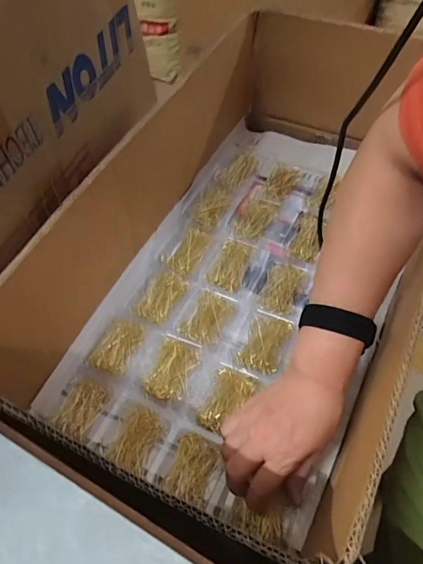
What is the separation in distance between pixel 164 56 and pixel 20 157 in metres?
1.76

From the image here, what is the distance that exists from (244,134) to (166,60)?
4.981 ft

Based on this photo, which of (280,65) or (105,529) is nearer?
(105,529)

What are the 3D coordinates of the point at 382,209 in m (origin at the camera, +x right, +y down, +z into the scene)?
(0.133, -0.055, 0.352)

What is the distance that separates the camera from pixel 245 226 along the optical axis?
617mm

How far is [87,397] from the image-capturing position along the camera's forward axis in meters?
0.48

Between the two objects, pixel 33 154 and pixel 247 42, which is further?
pixel 247 42

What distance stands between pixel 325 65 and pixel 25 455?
711mm

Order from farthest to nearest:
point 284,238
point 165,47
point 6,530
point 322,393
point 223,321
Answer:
1. point 165,47
2. point 284,238
3. point 223,321
4. point 322,393
5. point 6,530

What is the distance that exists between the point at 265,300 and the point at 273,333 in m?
0.05

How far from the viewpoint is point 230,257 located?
593mm

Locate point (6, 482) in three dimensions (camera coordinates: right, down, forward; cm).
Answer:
(-9.5, 9.4, 19.7)

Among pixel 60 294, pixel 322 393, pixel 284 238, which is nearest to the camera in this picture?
pixel 322 393

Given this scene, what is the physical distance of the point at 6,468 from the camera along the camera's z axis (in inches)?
7.91

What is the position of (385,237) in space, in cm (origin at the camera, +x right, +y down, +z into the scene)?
(13.9, -3.4, 35.8)

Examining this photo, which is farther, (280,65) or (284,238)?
(280,65)

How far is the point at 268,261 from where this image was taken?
1.972 feet

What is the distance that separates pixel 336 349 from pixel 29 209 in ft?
1.26

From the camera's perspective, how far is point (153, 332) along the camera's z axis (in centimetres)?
53.3

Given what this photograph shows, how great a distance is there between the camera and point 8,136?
0.48 m

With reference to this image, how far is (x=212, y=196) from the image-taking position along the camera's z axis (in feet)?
2.16

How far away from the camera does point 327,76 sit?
28.58 inches

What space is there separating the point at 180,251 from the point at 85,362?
193 millimetres
